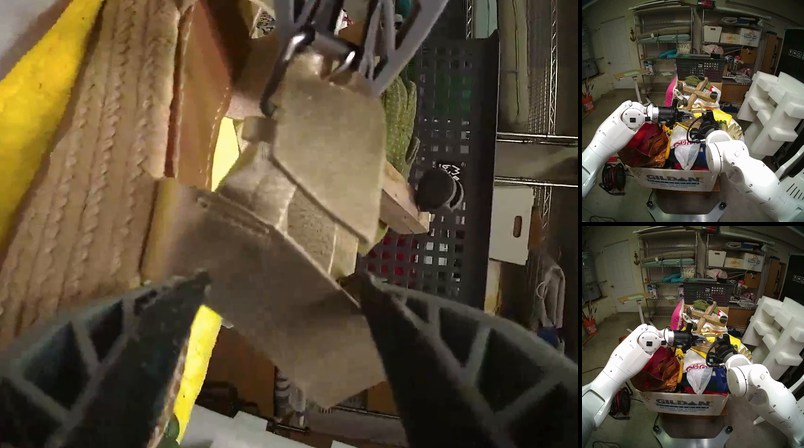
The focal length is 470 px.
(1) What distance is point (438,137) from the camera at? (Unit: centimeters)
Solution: about 76.5 cm
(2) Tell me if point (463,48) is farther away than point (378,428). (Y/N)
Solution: N
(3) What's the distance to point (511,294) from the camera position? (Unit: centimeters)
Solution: about 222.1 cm
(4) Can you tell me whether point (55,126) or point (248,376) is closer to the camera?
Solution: point (55,126)
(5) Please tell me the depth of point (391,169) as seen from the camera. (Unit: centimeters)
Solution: about 49.6 cm
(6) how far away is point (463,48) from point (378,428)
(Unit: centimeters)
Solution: about 238.2 cm
